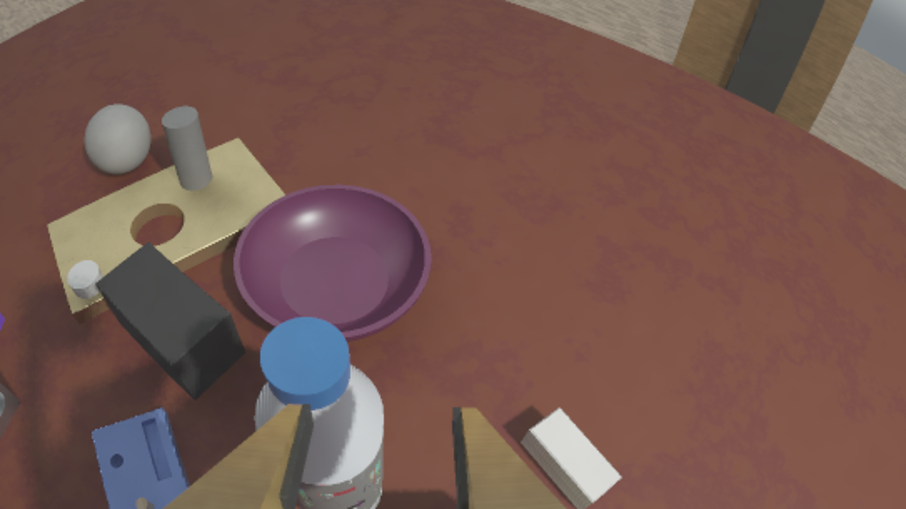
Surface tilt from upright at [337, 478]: 1°
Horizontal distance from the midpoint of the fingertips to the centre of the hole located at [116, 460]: 16.9 cm
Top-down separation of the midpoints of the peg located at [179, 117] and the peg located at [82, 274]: 13.6 cm
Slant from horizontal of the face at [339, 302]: 0°
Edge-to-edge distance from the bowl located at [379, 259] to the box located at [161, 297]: 1.6 cm
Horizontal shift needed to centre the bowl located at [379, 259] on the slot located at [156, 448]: 17.9 cm
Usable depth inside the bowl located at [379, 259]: 2.9 cm
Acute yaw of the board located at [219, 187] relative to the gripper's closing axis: 39°
